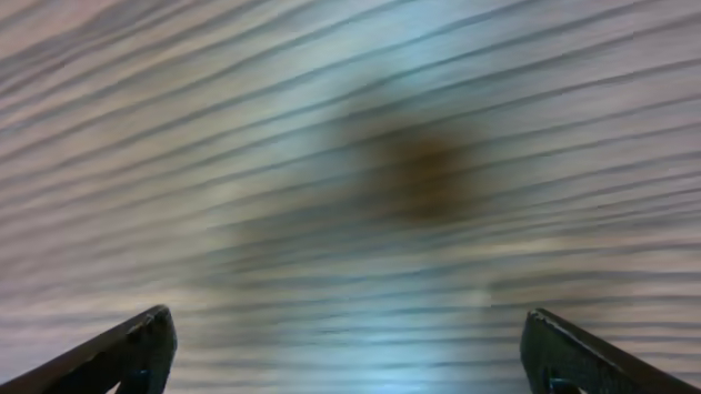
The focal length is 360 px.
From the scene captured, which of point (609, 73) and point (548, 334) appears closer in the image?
point (548, 334)

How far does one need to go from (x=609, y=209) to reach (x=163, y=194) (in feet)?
0.498

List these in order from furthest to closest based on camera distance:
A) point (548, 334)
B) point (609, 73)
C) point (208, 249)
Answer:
1. point (208, 249)
2. point (609, 73)
3. point (548, 334)

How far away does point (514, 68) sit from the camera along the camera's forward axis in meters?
0.109

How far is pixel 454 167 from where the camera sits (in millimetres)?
117

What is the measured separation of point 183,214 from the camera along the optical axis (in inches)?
5.21

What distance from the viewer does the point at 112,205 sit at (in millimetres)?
135

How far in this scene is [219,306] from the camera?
0.138 m

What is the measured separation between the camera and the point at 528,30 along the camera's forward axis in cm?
10.7

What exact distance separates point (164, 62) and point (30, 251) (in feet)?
0.322

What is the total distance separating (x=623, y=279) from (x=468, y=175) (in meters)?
0.061

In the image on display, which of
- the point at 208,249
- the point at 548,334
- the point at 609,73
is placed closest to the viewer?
the point at 548,334

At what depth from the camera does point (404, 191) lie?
0.121 meters

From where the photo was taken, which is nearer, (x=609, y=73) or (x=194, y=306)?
(x=609, y=73)

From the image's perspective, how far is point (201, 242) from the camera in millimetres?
134

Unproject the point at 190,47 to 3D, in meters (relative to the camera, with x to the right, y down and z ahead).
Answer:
(-0.054, -0.051, 0.120)

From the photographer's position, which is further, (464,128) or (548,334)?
(464,128)

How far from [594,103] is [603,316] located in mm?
71

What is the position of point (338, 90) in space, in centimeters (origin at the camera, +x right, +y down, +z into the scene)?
(-0.4, -3.5, 11.7)

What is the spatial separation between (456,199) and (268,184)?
64mm

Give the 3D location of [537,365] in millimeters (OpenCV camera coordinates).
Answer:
(46, 41, 88)

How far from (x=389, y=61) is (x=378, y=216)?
0.051 m

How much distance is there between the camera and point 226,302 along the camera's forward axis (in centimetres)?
13.8
